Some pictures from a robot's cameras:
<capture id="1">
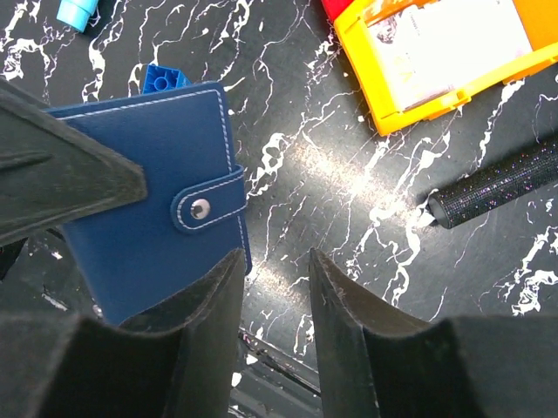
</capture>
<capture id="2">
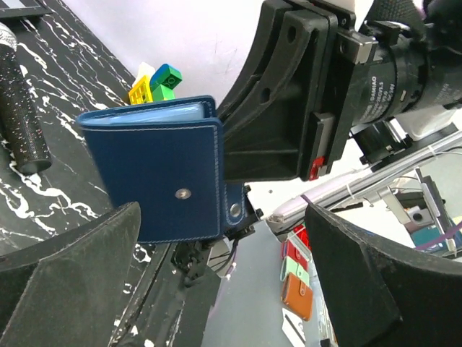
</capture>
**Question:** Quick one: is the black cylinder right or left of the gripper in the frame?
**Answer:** Left.

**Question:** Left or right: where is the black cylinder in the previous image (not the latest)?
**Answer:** Right.

